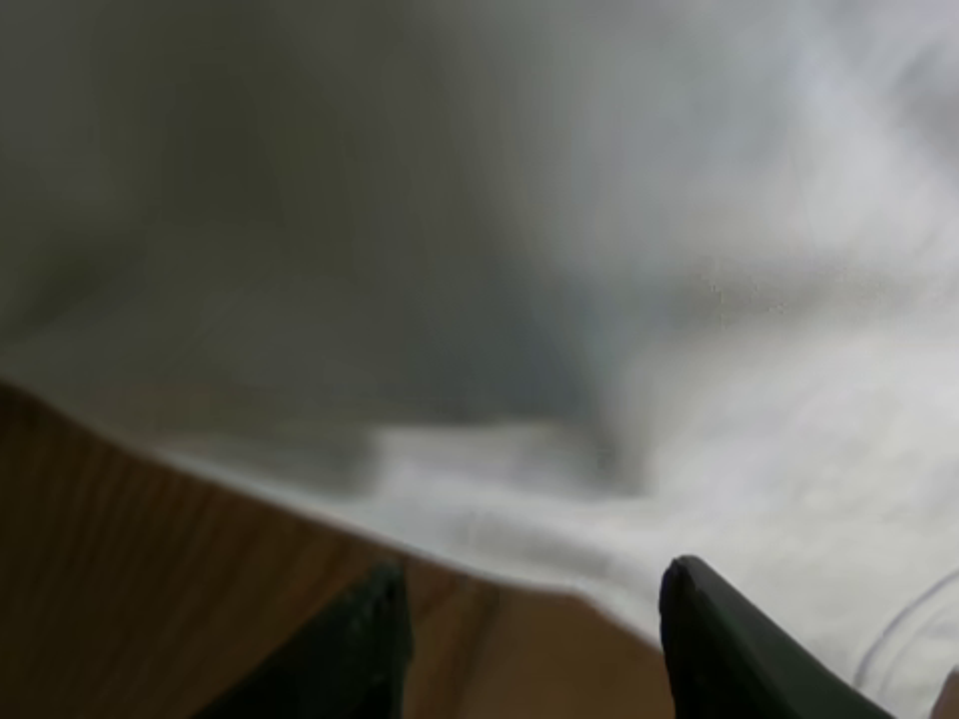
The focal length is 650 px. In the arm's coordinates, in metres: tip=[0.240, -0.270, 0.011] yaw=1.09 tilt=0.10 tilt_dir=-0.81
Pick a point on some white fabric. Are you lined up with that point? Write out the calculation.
White fabric: pixel (738, 242)
Where the gripper would land: (535, 491)
Gap right in the image ≈ 0.027 m
Gap up in the image ≈ 0.048 m
Image right, in the arm's axes = (cos(yaw), sin(yaw)) = (cos(1.09), sin(1.09)) = (0.462, 0.887)
Image up, in the arm's axes = (-sin(yaw), cos(yaw)) = (-0.887, 0.462)
Move = gap right · image right + gap up · image up = 0.027 · (0.462, 0.887) + 0.048 · (-0.887, 0.462) = (-0.030, 0.046) m
Target = tip + move = (0.240, -0.270) + (-0.030, 0.046) = (0.210, -0.224) m
Distance to move = √((-0.030)² + 0.046²) = 0.055 m
Lined up (within 0.02 m)? 0.055 ≥ 0.02, so no
